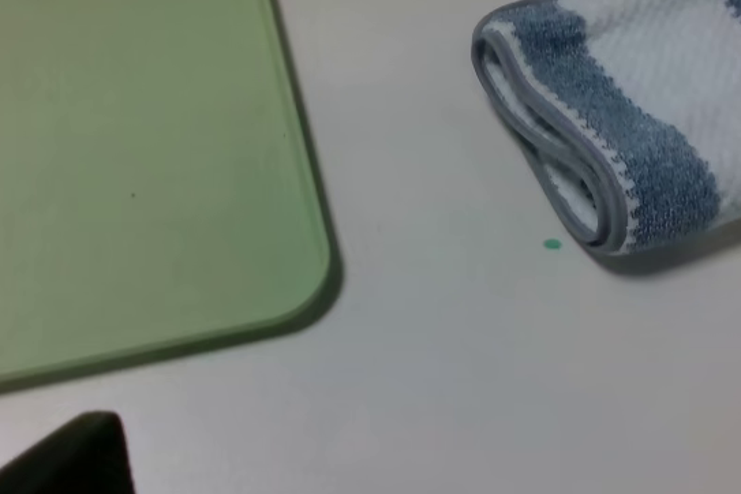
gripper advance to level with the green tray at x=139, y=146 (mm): 300
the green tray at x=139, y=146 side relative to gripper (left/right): left
